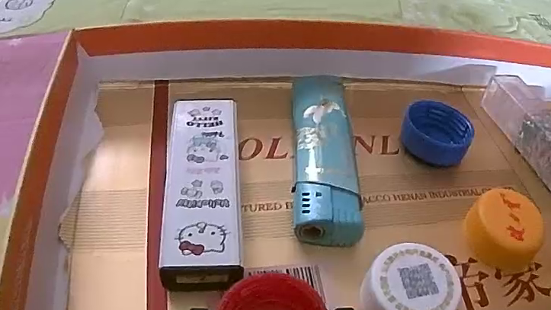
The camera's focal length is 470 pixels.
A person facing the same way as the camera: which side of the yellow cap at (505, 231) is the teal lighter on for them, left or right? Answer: Left
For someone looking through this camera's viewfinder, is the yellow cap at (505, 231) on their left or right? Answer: Right
